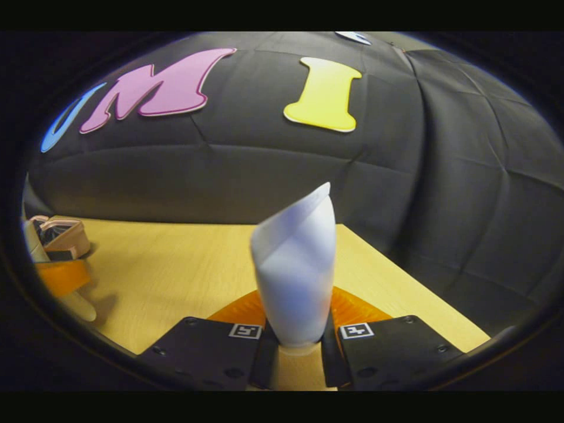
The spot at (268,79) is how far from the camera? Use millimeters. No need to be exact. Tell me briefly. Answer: Roughly 289 millimeters.
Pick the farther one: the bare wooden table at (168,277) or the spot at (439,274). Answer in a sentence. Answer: That's the spot at (439,274).
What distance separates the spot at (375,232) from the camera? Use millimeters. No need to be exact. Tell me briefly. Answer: 535 millimeters.
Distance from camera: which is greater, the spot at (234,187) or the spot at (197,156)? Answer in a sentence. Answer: I'd go with the spot at (234,187).
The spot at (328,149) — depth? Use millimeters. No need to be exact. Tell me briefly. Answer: Maybe 386 millimeters.
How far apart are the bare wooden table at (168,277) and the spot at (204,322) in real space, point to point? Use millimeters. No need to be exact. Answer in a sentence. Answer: I'd say 200 millimeters.
